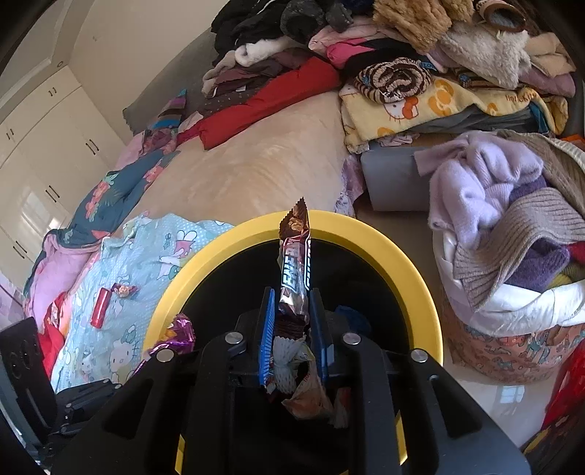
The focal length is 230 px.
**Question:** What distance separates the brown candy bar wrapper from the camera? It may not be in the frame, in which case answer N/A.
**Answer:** 124 millimeters

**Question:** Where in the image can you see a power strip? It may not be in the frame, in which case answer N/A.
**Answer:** N/A

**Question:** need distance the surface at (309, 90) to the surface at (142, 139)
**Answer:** 1255 millimeters

